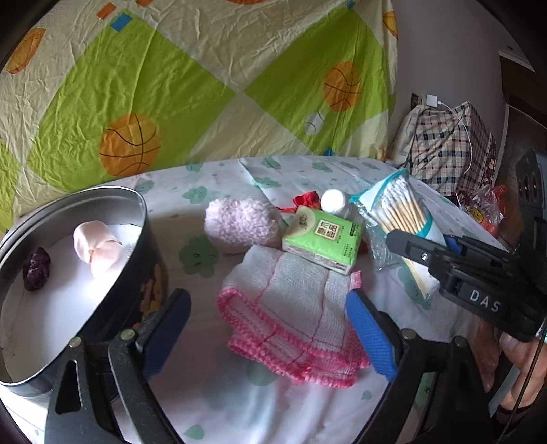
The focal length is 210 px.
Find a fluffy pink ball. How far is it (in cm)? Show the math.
Position in the image: (240, 221)
Opposite edges: (204, 225), (283, 227)
Apparent size = √((283 - 204)² + (227 - 225)²) = 79 px
Real size ≈ 6.9 cm
Distance from the camera = focal length × real size / apparent size = 210 × 6.9 / 79 = 18.3 cm
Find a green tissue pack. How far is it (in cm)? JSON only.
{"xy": [323, 239], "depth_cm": 18.3}
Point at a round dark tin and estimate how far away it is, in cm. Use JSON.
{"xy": [144, 267], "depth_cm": 12.8}
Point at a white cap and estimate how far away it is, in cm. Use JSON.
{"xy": [333, 201], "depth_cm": 21.3}
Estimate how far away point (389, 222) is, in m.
0.142
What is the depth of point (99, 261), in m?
0.161
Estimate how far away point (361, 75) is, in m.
0.427
